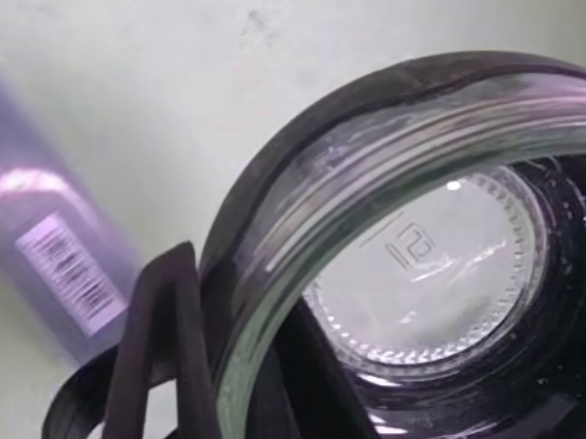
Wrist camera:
**How much distance separates the camera from pixel column 52, row 168 in inches? A rough figure will do.**
10

**How much distance separates the camera from pixel column 409, row 48 in inches? A rough figure will do.**
12

**How much distance separates the camera from pixel column 145, row 182 in inches? A rough figure will do.**
11

**How much distance separates the camera from pixel column 21, row 156 in inches? A rough figure will do.**
10

**How much distance separates the camera from pixel column 7, row 377 in inches? A rough figure will do.**
10

**How much distance separates the camera from pixel column 90, row 291 in inches? A rough figure will do.**
10

**camera to pixel column 151, row 30 distance pls
Report lengths in inches. A rough figure will do.**
11

